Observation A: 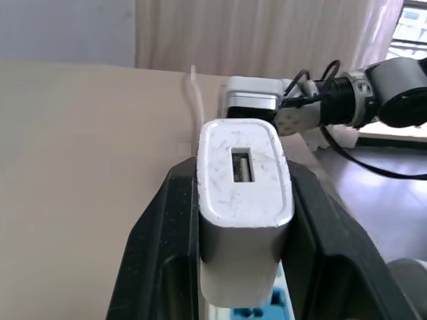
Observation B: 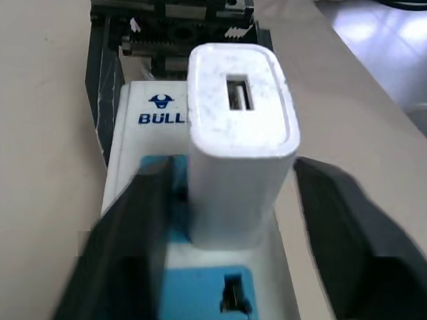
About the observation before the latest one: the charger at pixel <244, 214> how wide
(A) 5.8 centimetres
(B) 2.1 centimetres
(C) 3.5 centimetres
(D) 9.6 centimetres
(B) 2.1 centimetres
